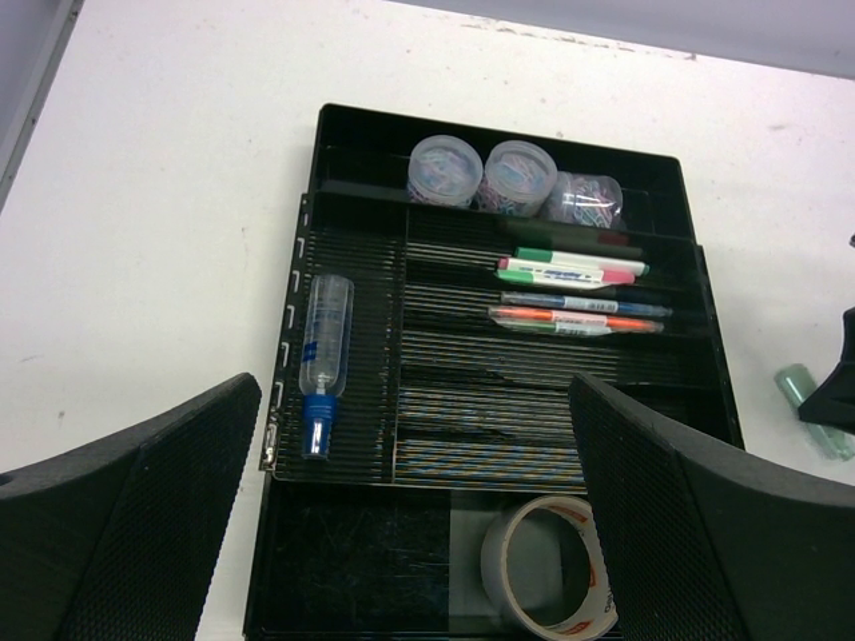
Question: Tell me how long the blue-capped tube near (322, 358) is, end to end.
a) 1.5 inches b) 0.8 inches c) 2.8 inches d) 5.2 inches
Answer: d

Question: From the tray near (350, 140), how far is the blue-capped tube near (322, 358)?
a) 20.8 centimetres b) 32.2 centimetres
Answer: a

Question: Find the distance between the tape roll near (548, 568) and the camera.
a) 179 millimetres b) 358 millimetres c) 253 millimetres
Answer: b

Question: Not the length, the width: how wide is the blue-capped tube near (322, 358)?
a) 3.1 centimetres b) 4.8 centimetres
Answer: a

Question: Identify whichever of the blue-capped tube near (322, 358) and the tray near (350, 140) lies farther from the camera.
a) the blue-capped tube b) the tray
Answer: b

